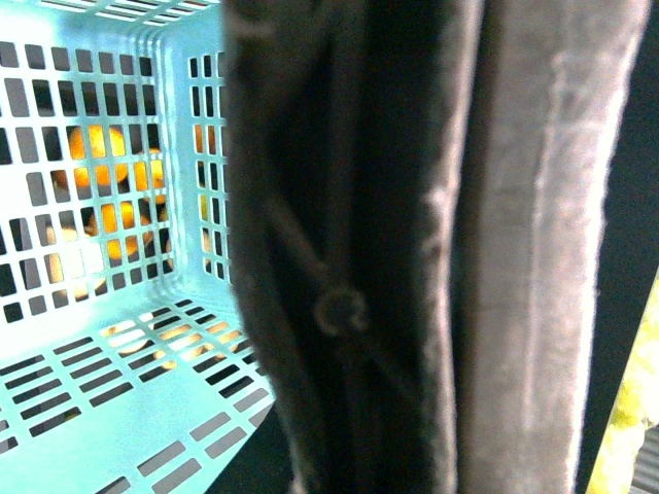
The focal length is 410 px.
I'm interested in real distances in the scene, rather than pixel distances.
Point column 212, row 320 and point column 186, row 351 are 1.5 in apart.
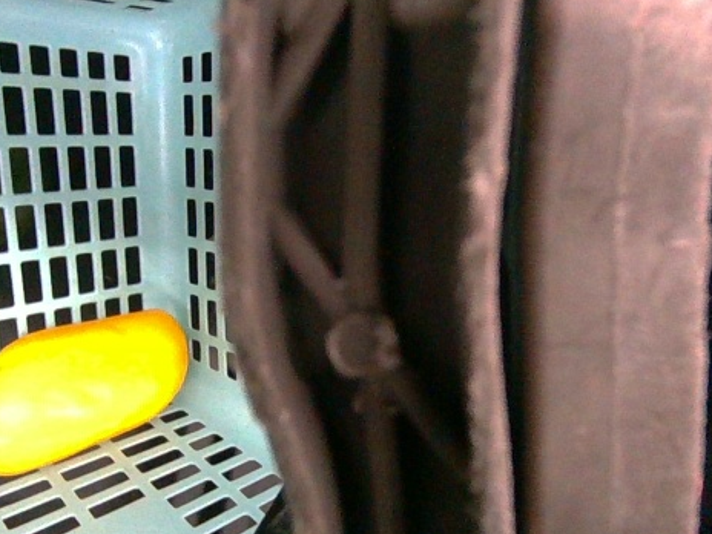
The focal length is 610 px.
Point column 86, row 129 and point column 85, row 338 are 3.9 in apart.
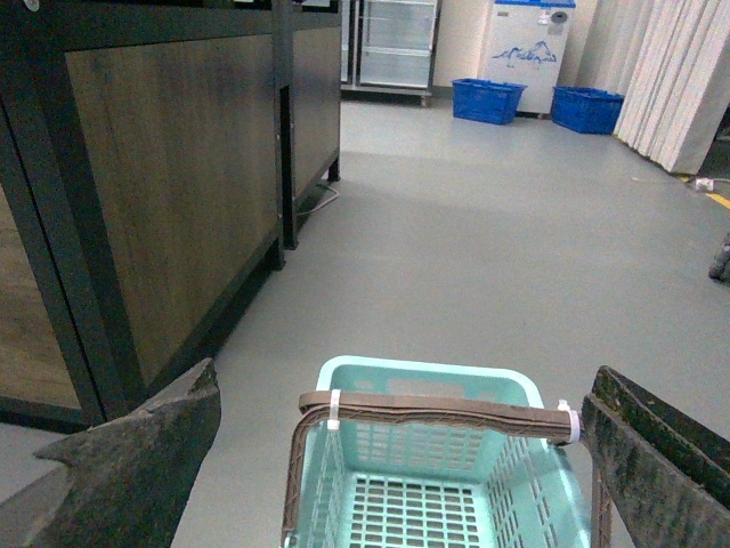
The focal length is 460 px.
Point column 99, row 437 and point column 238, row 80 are 35.6 in apart.
